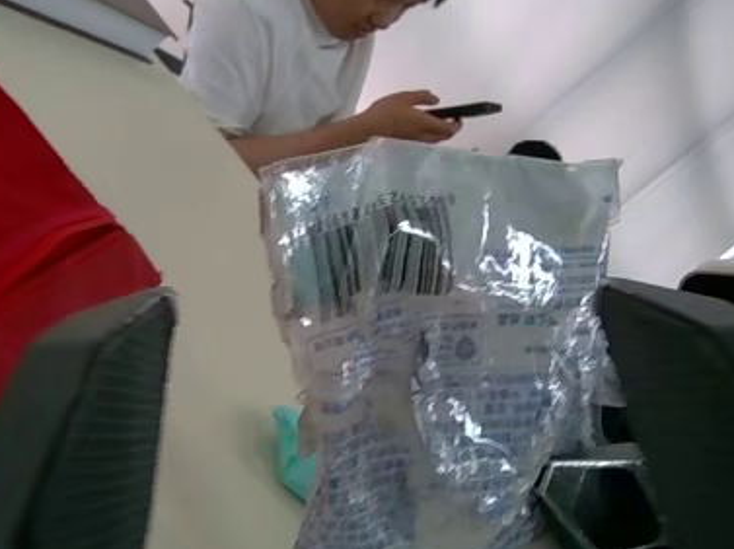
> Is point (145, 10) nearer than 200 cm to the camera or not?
Yep
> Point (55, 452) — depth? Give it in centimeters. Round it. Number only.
6
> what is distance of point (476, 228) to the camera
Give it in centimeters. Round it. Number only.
12
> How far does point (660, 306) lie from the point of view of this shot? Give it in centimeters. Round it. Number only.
9
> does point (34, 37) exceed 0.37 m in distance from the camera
Yep
